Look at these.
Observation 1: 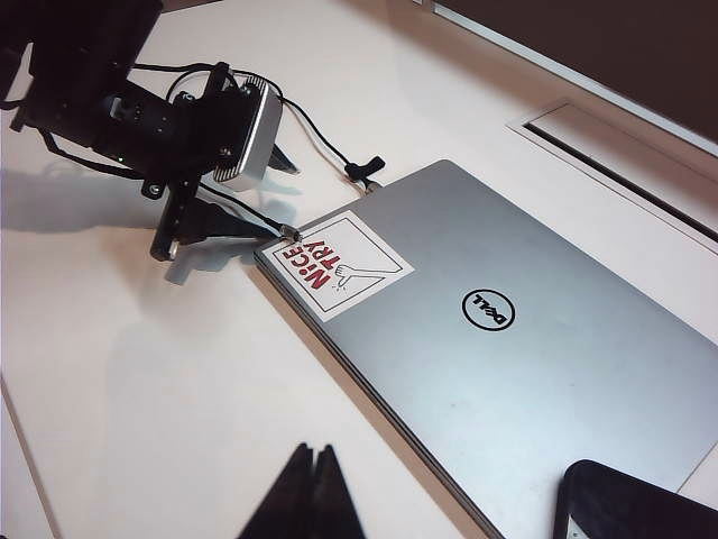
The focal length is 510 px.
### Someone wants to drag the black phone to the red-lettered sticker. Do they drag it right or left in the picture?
left

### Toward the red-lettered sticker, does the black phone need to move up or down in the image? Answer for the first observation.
up

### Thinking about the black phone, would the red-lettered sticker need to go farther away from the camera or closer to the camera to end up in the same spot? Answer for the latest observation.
closer

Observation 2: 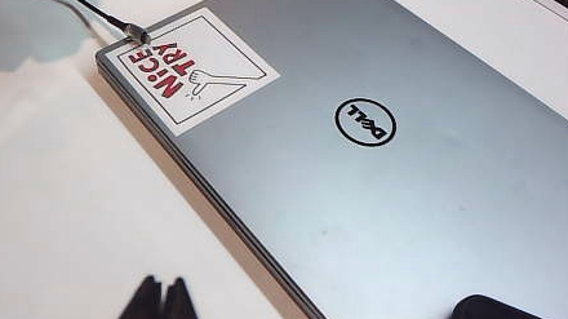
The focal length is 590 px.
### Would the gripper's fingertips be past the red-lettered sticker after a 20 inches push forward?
yes

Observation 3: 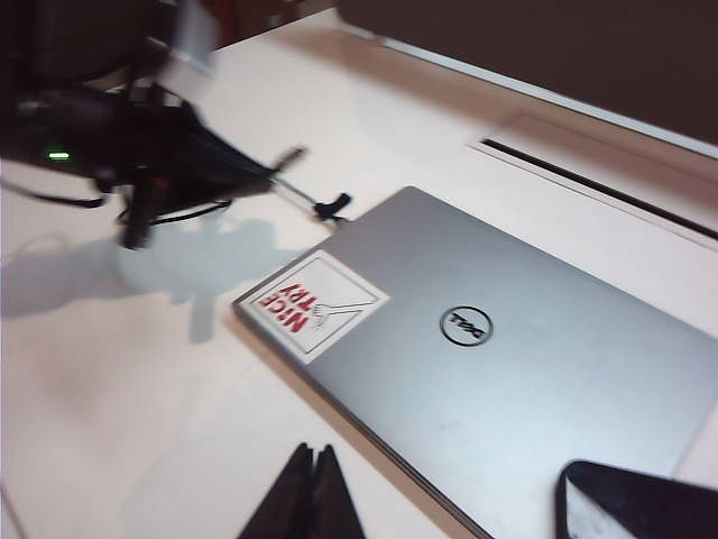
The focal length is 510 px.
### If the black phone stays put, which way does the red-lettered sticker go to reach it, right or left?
right

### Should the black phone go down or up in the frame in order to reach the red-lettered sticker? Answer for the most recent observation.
up

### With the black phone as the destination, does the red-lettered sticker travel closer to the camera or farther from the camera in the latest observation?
closer

